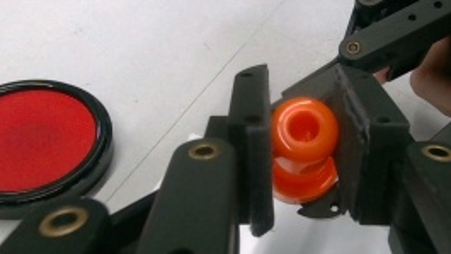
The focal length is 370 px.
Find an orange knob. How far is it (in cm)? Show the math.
Location: (303, 127)
Opposite edges: (305, 98), (305, 202)
Span in the image = 202 - 98 = 104 px
Physical span: about 3.0 cm
Depth = focal length * physical span / span in the image = 370 * 3.0 / 104 = 10.7 cm
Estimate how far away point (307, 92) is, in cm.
12.3
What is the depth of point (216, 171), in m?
0.071
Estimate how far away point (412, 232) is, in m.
0.079
